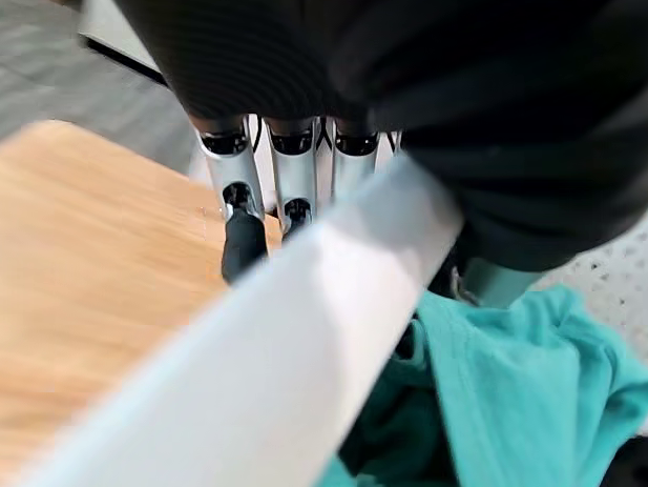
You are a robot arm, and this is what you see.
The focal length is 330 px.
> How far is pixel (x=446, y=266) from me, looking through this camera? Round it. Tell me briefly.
Pixel (x=446, y=266) sits about 0.09 m away.
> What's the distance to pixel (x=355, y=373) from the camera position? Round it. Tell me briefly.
Somewhere near 0.05 m.
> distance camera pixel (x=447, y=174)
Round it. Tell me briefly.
It's roughly 0.07 m from the lens.
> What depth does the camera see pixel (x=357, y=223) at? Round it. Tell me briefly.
I'd estimate 0.06 m.
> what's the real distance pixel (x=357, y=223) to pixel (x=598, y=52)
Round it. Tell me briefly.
Looks like 0.04 m.
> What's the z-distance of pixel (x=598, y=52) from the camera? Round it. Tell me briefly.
It's 0.04 m away.
